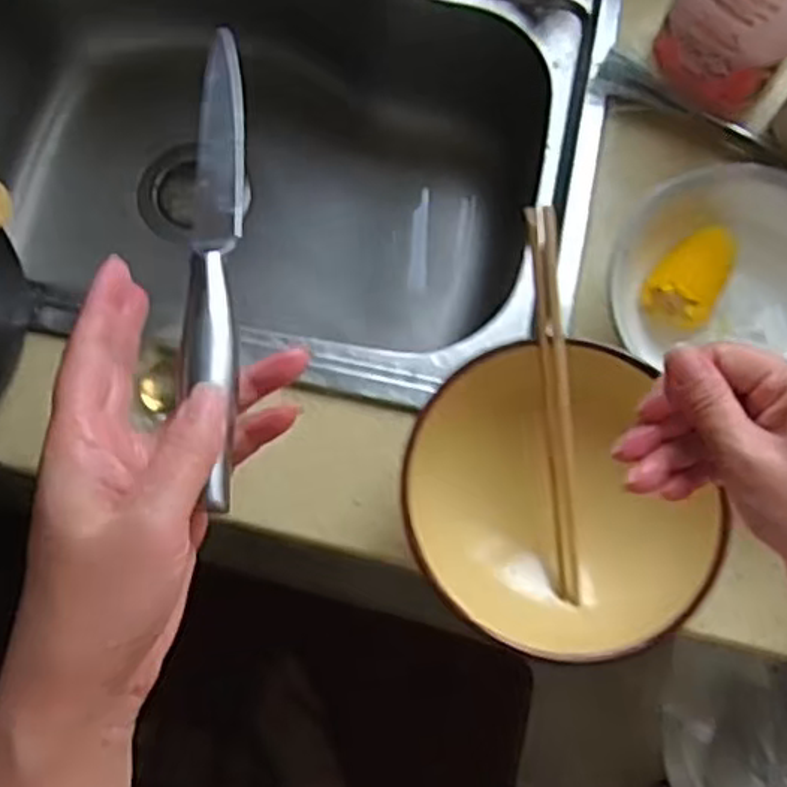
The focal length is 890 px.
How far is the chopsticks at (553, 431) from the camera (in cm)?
52.9
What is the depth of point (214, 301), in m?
0.364
